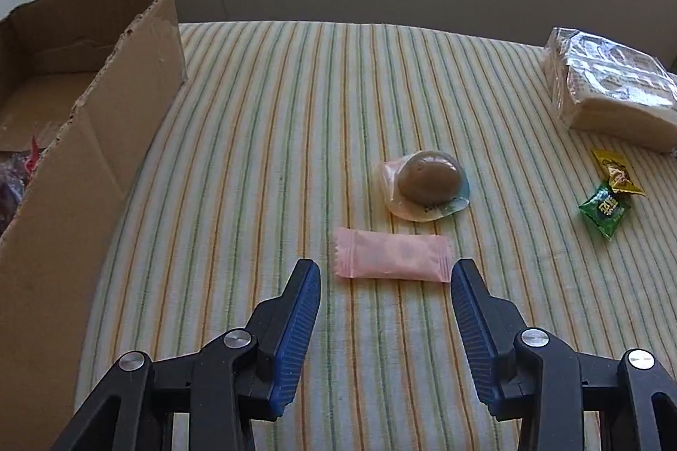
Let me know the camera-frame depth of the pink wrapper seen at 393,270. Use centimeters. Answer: 14.0 centimeters.
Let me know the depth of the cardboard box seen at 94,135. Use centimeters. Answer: 10.3 centimeters.
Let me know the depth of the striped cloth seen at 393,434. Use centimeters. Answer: 10.1 centimeters.
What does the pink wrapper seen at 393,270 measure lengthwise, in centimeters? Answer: 4.9 centimeters.
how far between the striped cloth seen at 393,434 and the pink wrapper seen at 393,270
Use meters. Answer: 0.063 meters.
